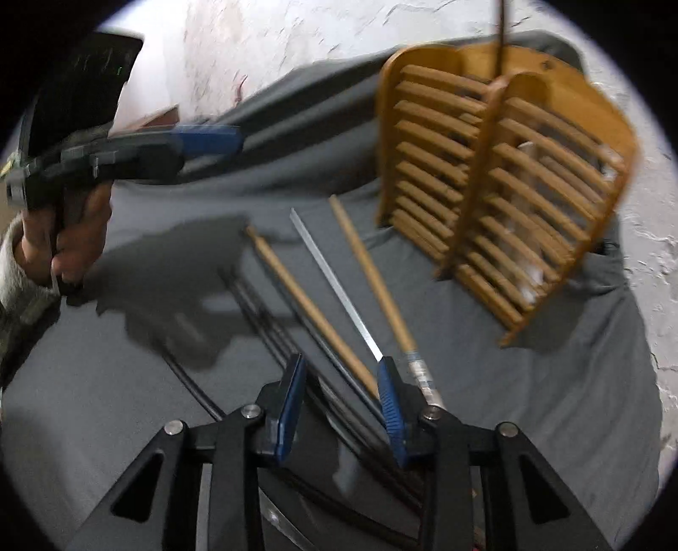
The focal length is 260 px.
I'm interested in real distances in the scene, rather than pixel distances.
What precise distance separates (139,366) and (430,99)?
236mm

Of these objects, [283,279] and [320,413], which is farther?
[283,279]

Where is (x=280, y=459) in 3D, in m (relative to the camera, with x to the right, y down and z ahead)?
(-0.017, 0.048, 0.062)

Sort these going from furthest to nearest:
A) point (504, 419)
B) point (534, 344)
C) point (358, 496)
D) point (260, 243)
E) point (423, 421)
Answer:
point (260, 243) → point (534, 344) → point (504, 419) → point (358, 496) → point (423, 421)

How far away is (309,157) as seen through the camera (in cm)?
20.8

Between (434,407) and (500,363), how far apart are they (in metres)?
0.090

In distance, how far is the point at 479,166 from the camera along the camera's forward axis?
0.103 metres

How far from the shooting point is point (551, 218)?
0.090 metres

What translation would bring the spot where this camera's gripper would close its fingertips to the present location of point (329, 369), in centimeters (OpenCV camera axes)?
(-0.7, 0.5, 0.6)

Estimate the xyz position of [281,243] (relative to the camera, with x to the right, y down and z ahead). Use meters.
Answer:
(-0.045, -0.037, 0.194)

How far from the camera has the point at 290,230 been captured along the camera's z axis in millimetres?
203

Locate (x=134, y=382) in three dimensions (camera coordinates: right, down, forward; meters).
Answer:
(-0.130, 0.057, 0.119)

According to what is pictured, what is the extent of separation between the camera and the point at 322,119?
0.182 metres

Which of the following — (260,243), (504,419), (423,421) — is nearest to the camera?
(423,421)

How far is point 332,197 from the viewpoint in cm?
22.6

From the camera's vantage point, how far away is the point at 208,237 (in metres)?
0.199

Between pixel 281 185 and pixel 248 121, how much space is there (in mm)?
72

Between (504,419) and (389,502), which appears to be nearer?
(389,502)

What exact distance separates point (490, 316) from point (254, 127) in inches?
9.85

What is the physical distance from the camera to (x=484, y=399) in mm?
123

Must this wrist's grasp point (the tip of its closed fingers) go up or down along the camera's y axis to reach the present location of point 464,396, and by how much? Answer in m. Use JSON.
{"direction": "down", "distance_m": 0.021}

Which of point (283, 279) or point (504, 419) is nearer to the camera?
point (504, 419)

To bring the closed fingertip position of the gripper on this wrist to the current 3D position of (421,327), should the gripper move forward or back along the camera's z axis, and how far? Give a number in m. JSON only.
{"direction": "forward", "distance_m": 0.023}

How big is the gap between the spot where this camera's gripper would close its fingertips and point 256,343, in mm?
52

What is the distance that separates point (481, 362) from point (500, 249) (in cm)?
6.9

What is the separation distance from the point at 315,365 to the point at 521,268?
126mm

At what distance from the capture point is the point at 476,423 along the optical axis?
11.4 centimetres
